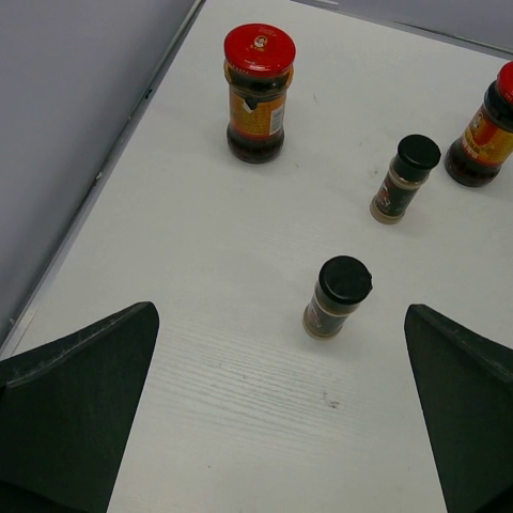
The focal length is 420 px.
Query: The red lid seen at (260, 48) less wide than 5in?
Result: yes
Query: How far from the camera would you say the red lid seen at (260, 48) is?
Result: about 14.9in
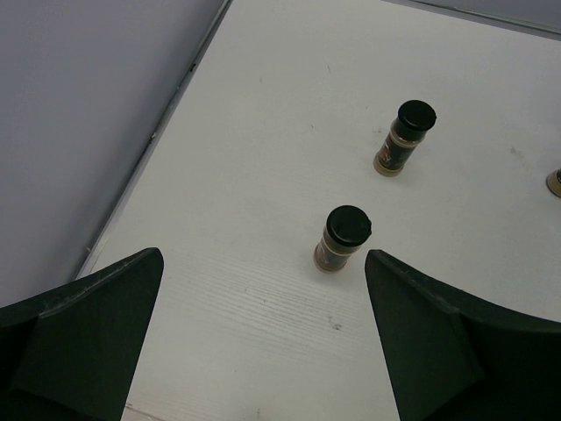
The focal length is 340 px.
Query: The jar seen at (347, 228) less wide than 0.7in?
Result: no
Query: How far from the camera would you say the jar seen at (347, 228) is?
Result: about 12.3in
